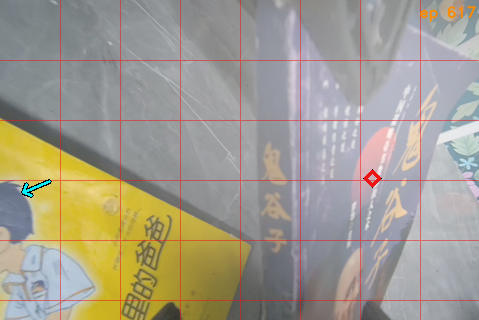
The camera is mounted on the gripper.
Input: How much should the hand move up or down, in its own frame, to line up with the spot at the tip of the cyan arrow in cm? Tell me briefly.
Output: The spot at the tip of the cyan arrow is 2.1 centimeters up.
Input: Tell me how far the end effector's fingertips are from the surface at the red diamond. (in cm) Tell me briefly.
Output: Around 7.2 centimeters to the surface at the red diamond.
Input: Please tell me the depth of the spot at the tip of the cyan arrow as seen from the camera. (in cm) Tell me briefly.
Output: Around 13.2 centimeters.
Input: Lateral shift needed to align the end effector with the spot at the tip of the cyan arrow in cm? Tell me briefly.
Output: Probably 13.4 centimeters to the left.
